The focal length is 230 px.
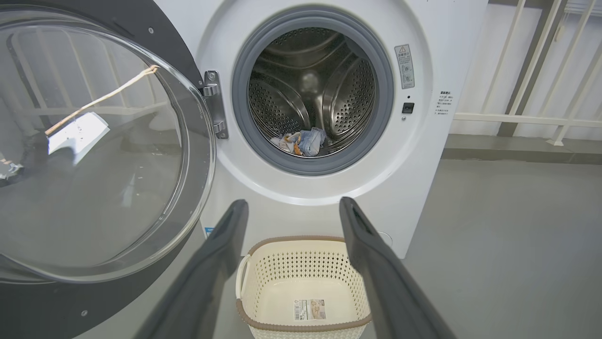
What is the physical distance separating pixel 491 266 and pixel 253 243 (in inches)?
27.62

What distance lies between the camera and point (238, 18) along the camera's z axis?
0.39 m

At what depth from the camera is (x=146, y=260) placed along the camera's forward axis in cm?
23.5

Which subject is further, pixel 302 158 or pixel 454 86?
pixel 302 158

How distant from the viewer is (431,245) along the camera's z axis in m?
0.73

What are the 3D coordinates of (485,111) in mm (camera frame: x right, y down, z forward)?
(1094, -310, 1308)

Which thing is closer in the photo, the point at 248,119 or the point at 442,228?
the point at 248,119

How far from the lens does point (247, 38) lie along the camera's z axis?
41.3cm

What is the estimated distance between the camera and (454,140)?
1.37 metres

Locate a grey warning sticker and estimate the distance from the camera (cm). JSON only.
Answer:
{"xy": [405, 66], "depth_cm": 42.7}

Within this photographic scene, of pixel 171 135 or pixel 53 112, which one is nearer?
pixel 53 112

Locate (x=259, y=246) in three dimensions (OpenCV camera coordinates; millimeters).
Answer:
(-97, 204, 567)

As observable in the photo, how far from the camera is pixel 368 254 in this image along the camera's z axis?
0.247 feet

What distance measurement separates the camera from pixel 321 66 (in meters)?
0.73

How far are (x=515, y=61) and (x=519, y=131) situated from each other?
1.555ft

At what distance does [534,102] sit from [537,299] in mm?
1247

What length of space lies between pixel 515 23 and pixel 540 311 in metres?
1.28

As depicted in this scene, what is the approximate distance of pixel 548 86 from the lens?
1.21 metres
